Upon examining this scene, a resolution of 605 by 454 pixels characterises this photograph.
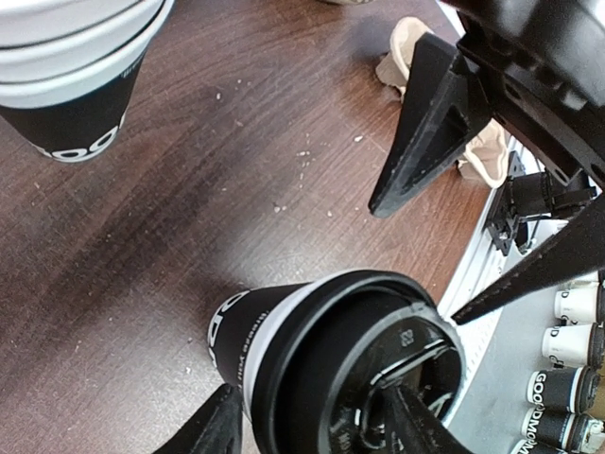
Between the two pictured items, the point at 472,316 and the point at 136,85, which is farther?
the point at 136,85

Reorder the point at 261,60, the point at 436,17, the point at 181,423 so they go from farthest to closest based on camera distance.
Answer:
the point at 436,17
the point at 261,60
the point at 181,423

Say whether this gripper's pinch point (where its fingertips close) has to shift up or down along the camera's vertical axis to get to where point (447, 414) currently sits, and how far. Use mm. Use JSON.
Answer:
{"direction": "down", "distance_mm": 20}

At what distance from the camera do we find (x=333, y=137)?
251 millimetres

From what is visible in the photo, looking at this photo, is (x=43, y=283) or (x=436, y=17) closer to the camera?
(x=43, y=283)

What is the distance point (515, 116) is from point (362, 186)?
0.155 metres

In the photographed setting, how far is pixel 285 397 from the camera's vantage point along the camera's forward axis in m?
0.083

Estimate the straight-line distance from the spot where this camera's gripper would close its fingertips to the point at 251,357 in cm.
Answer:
2.5

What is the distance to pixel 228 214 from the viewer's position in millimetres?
199

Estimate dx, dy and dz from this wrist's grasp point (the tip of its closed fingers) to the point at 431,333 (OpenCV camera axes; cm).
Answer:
(4.1, -2.0, 0.8)

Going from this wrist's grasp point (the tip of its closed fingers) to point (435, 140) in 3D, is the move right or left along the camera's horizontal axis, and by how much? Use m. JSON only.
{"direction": "right", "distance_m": 0.054}

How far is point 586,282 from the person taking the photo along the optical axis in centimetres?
50.6

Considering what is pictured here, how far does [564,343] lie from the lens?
45.0 centimetres

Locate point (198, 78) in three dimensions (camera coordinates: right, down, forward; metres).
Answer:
(-0.078, -0.110, 0.194)

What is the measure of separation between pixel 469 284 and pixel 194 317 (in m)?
0.305

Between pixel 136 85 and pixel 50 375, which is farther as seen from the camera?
pixel 136 85

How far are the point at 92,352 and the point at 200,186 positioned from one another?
122mm

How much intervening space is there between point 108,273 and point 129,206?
4.1 centimetres

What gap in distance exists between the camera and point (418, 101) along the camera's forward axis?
10.8cm

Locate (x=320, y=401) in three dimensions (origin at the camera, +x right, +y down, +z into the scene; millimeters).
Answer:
(3, 44, 77)

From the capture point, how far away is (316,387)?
0.080 meters

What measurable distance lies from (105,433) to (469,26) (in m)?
0.275

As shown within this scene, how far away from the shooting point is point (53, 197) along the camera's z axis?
140 mm

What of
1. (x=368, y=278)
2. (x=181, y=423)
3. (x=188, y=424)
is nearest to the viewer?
(x=188, y=424)

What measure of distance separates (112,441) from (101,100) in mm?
188

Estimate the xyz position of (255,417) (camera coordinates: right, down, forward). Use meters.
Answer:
(-0.016, 0.053, 0.083)

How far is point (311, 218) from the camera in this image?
23.3cm
